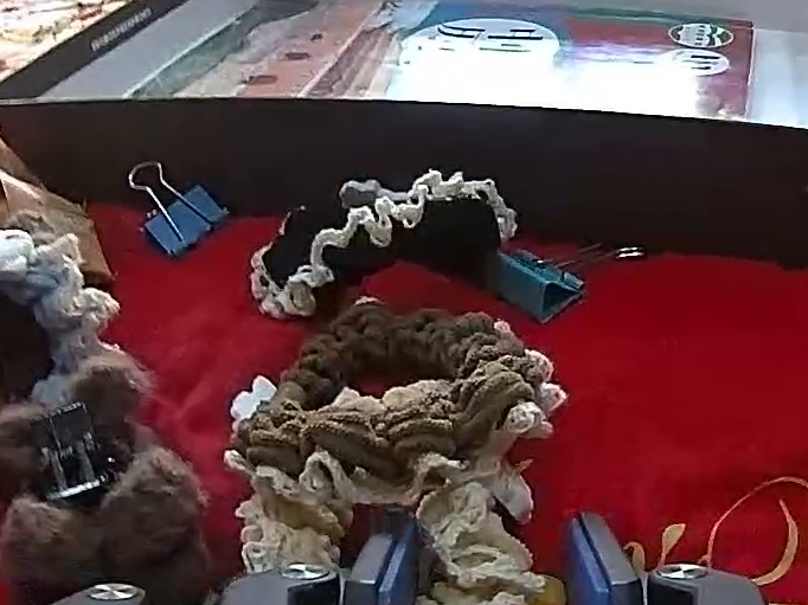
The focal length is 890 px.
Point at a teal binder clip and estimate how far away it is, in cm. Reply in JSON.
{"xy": [538, 283], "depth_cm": 22.9}
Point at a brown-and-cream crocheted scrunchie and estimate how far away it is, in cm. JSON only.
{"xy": [396, 452], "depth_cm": 14.2}
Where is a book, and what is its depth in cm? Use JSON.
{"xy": [502, 50], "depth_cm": 37.6}
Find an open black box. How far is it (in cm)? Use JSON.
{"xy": [502, 168], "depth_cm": 25.1}
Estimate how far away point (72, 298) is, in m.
0.19
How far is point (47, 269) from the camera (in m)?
0.19
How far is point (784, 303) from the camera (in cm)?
23.0
